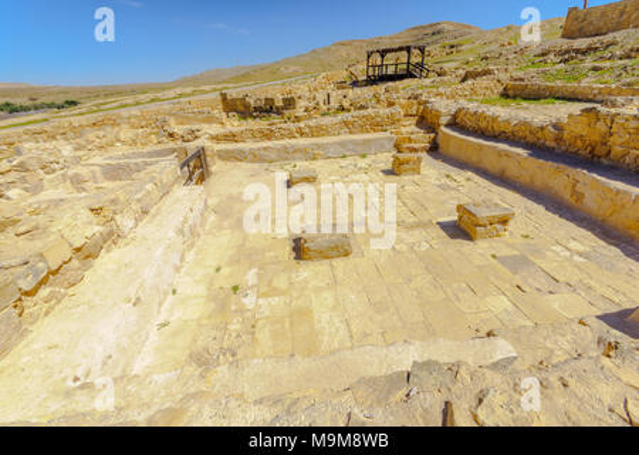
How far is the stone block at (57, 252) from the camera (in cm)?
292.8
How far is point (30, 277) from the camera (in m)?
2.613
